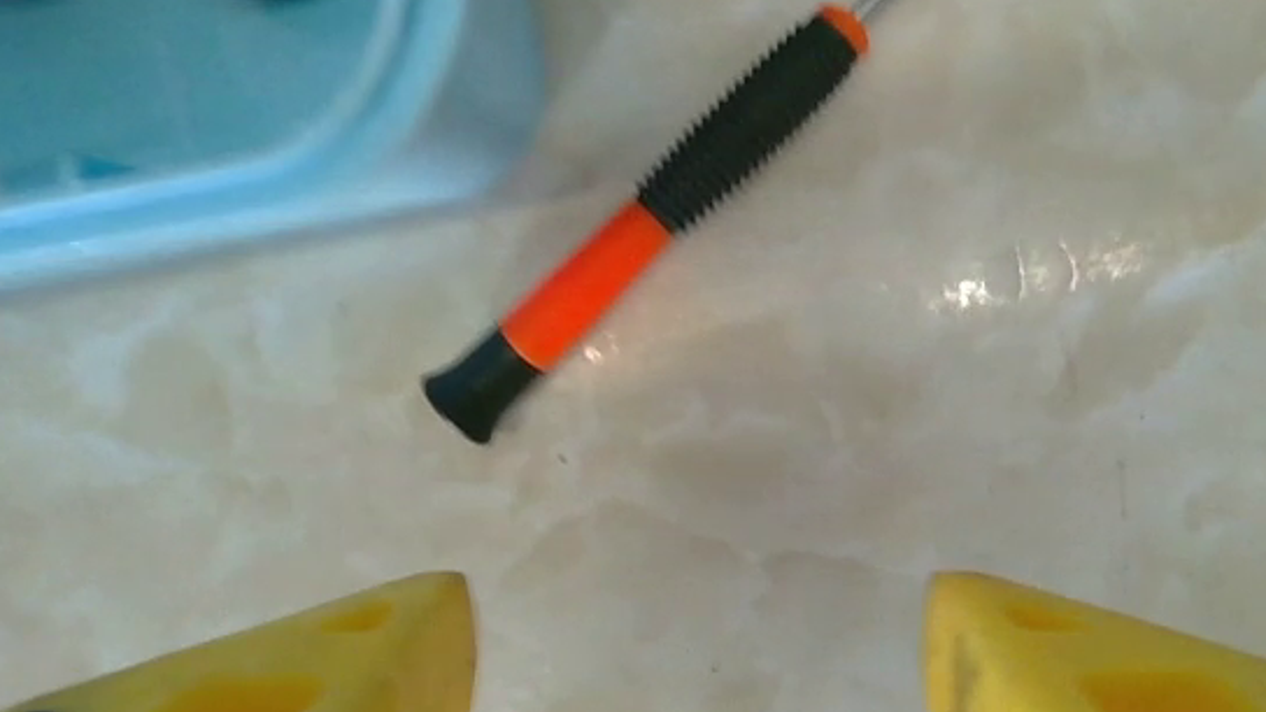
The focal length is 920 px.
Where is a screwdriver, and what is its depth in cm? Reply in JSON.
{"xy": [804, 70], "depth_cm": 15.0}
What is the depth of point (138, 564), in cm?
17.1
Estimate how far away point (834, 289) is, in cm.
16.0
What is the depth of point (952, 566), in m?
0.157
